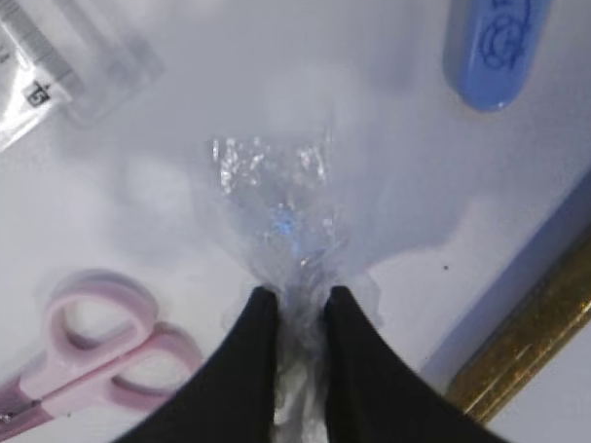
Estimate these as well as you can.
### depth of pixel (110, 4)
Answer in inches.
4.3 inches

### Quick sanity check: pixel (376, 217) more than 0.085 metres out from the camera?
yes

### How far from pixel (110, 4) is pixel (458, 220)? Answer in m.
0.102 metres

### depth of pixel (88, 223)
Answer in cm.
13.7 centimetres

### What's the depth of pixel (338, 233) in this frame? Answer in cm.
13.3 centimetres

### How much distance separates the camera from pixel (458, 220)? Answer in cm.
12.8 centimetres

